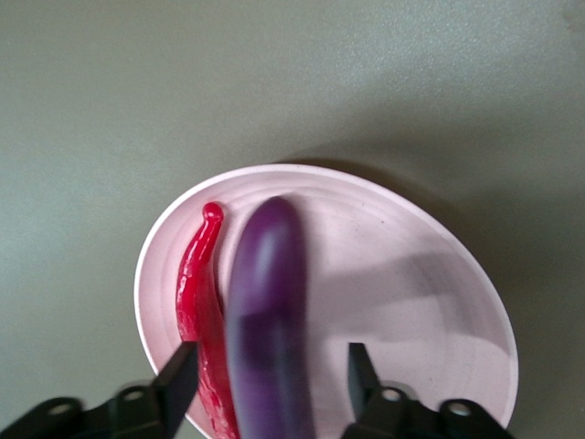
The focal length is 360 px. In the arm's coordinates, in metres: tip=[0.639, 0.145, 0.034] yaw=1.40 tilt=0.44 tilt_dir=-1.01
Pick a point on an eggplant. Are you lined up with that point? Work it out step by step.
Eggplant: at (268, 312)
Going straight down, the gripper lands at: (273, 357)
Gap right in the image ≈ -0.003 m
Gap up in the image ≈ 0.022 m
Image right, in the arm's axes = (cos(yaw), sin(yaw)) = (cos(1.40), sin(1.40)) = (0.170, 0.985)
Image up, in the arm's axes = (-sin(yaw), cos(yaw)) = (-0.985, 0.170)
Move = gap right × image right + gap up × image up = -0.003 × (0.170, 0.985) + 0.022 × (-0.985, 0.170) = (-0.022, 0.001) m
Target = tip + move = (0.639, 0.145) + (-0.022, 0.001) = (0.617, 0.146) m
Length of the move = √((-0.022)² + 0.001²) = 0.022 m
Lined up (within 0.02 m)? 0.022 ≥ 0.02, so no
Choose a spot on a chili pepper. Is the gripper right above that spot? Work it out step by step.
Chili pepper: at (199, 293)
Going straight down, the gripper lands at: (273, 357)
Gap right in the image ≈ -0.050 m
Gap up in the image ≈ 0.014 m
Image right, in the arm's axes = (cos(yaw), sin(yaw)) = (cos(1.40), sin(1.40)) = (0.170, 0.985)
Image up, in the arm's axes = (-sin(yaw), cos(yaw)) = (-0.985, 0.170)
Move = gap right × image right + gap up × image up = -0.050 × (0.170, 0.985) + 0.014 × (-0.985, 0.170) = (-0.022, -0.047) m
Target = tip + move = (0.639, 0.145) + (-0.022, -0.047) = (0.617, 0.098) m
Length of the move = √((-0.022)² + (-0.047)²) = 0.052 m
Lined up (within 0.02 m)? 0.052 ≥ 0.02, so no
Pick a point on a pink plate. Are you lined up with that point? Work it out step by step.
Pink plate: at (429, 293)
Going straight down, the gripper lands at: (273, 357)
Gap right in the image ≈ 0.066 m
Gap up in the image ≈ 0.026 m
Image right, in the arm's axes = (cos(yaw), sin(yaw)) = (cos(1.40), sin(1.40)) = (0.170, 0.985)
Image up, in the arm's axes = (-sin(yaw), cos(yaw)) = (-0.985, 0.170)
Move = gap right × image right + gap up × image up = 0.066 × (0.170, 0.985) + 0.026 × (-0.985, 0.170) = (-0.014, 0.069) m
Target = tip + move = (0.639, 0.145) + (-0.014, 0.069) = (0.625, 0.214) m
Length of the move = √((-0.014)² + 0.069²) = 0.070 m
Lined up (within 0.02 m)? 0.070 ≥ 0.02, so no
